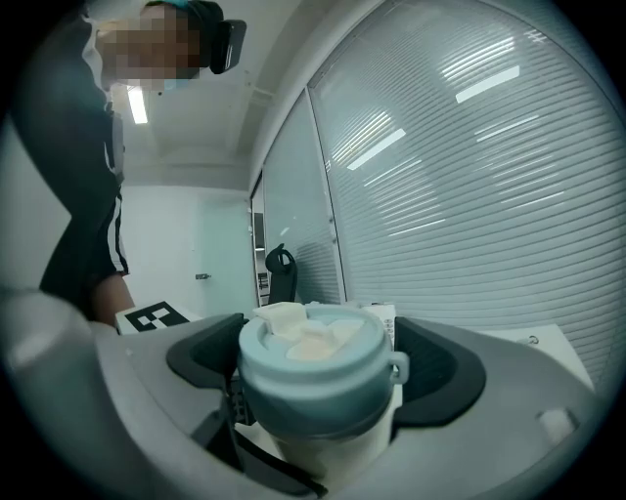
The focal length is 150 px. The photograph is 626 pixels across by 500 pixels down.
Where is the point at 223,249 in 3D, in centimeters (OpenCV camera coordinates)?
(-140.0, 0.7, 202.7)

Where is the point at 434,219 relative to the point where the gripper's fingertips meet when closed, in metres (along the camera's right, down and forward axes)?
(0.335, -0.135, 0.230)

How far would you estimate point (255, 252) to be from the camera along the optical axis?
2288 millimetres

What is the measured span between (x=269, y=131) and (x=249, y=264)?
1895mm

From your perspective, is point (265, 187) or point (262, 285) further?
point (262, 285)

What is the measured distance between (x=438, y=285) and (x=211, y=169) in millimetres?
3177

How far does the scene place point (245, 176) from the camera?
2.408 m

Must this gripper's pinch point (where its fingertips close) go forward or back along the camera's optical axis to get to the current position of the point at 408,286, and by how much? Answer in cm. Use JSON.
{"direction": "forward", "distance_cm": 30.4}

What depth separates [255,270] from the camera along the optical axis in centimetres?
223.4

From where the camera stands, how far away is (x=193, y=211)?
1.853 m

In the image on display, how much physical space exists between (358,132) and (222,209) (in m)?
2.324

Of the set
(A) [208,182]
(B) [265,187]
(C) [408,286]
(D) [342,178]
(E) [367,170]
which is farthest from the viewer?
(A) [208,182]

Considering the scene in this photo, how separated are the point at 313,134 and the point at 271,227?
88.6 centimetres

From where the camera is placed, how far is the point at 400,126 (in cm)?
36.9

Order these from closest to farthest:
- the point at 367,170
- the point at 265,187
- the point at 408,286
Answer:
the point at 408,286
the point at 367,170
the point at 265,187

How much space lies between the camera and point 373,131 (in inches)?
18.13

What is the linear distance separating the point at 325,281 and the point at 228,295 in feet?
6.136

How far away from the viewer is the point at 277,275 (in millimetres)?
955

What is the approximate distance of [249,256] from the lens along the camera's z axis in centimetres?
223.0

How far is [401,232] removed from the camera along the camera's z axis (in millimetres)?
425

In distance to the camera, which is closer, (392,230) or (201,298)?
(392,230)

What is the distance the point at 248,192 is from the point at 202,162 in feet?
3.438

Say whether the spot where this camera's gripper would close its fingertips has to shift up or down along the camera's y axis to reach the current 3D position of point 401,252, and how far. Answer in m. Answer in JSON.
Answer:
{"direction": "up", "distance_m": 0.042}

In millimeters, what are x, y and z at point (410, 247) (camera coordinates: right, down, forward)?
(288, -5, 404)

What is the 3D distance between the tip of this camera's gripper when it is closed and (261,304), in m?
2.406

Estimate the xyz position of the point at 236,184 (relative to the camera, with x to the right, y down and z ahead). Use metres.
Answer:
(-1.404, -1.153, 2.298)

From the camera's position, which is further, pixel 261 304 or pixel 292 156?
pixel 261 304
